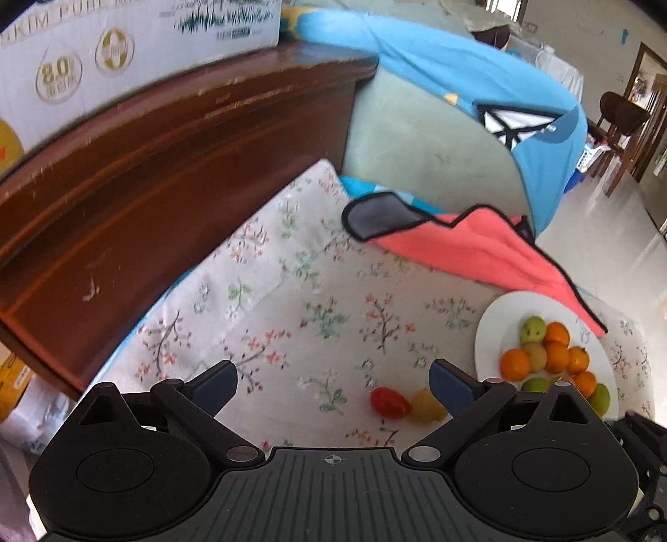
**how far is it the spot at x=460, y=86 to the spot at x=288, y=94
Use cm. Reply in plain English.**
Going straight from the spot at x=460, y=86 to the spot at x=288, y=94 covers 21.7 cm.

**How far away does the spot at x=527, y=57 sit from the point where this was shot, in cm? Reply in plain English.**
The spot at x=527, y=57 lies at roughly 137.7 cm from the camera.

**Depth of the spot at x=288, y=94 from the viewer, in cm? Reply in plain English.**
The spot at x=288, y=94 has a depth from the camera of 21.9 cm.

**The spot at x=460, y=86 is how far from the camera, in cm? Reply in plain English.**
Seen from the camera, the spot at x=460, y=86 lies at a depth of 29.2 cm.

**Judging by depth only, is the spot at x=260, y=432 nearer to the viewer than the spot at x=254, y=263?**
Yes

